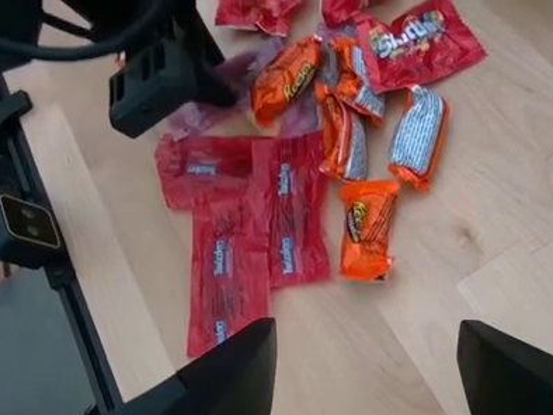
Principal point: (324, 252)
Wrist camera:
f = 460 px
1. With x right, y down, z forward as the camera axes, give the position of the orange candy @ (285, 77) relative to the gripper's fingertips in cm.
[-4.0, -14.5, 21.9]
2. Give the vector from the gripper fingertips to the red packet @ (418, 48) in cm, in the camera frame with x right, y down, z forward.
[5.4, -16.0, 20.3]
